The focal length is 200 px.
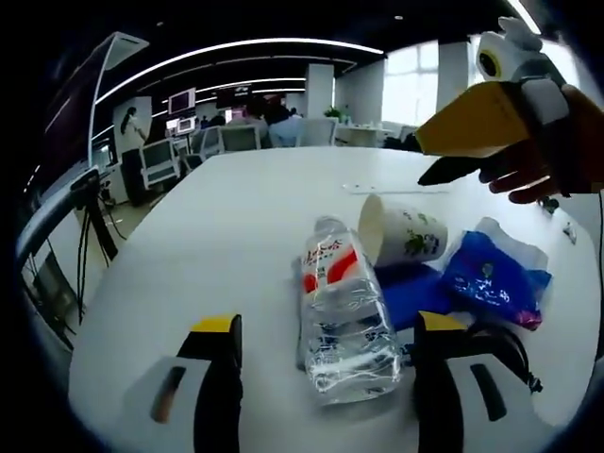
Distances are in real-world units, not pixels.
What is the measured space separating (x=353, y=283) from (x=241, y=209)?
274 millimetres

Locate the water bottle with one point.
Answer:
(342, 316)

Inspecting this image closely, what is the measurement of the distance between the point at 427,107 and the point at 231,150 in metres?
3.16

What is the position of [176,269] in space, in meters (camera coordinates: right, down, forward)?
(-0.179, 0.045, 0.197)

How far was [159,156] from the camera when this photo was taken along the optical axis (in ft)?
5.25

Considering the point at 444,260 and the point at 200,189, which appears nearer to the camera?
the point at 444,260

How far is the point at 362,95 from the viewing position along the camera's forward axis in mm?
4339

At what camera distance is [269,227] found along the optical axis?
0.923 feet

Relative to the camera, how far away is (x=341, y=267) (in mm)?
127

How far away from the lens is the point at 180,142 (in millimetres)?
2299

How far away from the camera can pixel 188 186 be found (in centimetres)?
45.2

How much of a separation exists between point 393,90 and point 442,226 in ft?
14.91

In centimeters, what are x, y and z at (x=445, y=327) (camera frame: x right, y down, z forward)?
(6.5, 4.9, 8.1)

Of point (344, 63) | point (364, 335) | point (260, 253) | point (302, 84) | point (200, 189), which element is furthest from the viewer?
point (302, 84)

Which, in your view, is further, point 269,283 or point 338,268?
point 269,283

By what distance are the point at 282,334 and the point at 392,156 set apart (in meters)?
0.84

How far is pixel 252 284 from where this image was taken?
0.19 meters

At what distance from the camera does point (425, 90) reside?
2.49 meters
